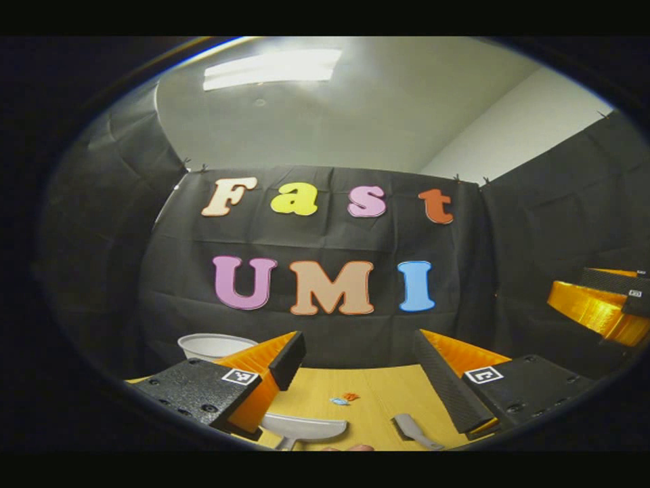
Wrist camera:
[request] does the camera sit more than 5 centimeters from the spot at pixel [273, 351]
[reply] yes
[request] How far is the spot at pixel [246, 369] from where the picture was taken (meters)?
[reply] 0.09 meters
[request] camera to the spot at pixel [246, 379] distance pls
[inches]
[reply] 3 inches
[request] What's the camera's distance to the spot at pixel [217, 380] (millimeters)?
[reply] 65 millimeters
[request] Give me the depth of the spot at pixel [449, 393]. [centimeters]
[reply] 6 centimeters
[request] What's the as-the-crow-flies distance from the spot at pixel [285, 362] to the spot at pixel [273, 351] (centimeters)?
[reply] 1 centimeter
